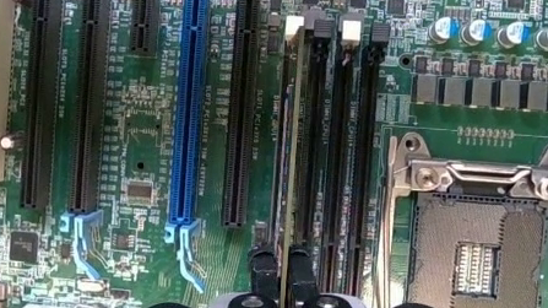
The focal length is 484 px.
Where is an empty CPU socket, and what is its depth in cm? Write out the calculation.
Location: (482, 247)
Edge pixels: (414, 259), (538, 272)
Size in the image = √((538 − 414)² + (272 − 259)²) = 125 px
Real size ≈ 4.8 cm
Distance from the camera = focal length × real size / size in the image = 484 × 4.8 / 125 = 18.6 cm
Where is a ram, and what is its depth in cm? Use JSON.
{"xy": [291, 136], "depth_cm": 19.0}
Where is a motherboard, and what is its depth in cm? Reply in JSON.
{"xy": [131, 148], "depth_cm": 19.9}
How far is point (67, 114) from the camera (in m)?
0.200
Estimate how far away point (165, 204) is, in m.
0.198
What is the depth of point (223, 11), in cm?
19.6
